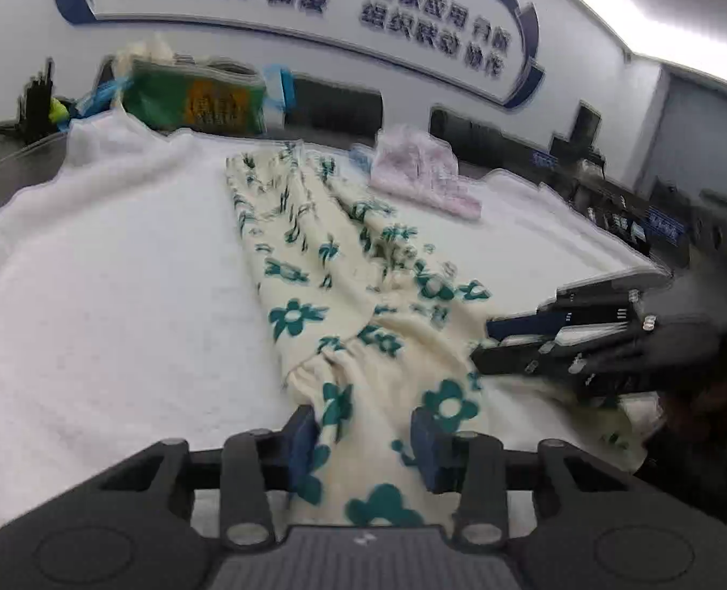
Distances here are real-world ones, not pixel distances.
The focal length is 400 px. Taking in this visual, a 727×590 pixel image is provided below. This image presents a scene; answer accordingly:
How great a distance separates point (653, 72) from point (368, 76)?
133.70 inches

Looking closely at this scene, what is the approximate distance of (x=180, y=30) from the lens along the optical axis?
6.376 ft

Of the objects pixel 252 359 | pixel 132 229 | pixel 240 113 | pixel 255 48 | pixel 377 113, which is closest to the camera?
pixel 252 359

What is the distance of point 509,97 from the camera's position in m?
3.140

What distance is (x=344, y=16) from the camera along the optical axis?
2.306m

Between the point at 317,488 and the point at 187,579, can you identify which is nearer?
the point at 187,579

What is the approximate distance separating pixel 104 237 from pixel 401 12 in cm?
301.5

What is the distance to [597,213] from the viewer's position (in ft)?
3.516

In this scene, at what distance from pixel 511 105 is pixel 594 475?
3.821 meters

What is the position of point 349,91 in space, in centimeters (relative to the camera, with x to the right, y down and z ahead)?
(-7.1, -98.4, 175.3)

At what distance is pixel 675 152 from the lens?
318.9 centimetres

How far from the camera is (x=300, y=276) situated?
0.255 metres

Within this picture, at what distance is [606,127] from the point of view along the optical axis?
3.689m

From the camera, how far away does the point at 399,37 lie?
2.527 metres

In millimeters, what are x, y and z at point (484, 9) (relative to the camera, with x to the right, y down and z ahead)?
(983, -2393, 2584)

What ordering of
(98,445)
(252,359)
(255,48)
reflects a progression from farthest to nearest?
(255,48), (252,359), (98,445)

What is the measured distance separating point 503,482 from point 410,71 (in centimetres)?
319.8

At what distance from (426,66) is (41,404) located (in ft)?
10.688

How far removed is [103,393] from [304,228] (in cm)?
19.5

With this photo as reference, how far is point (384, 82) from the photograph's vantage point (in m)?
2.697

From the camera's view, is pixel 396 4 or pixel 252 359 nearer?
pixel 252 359

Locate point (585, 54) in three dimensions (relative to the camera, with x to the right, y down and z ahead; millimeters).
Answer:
(2279, -2552, 3125)

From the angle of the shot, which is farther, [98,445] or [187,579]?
[98,445]
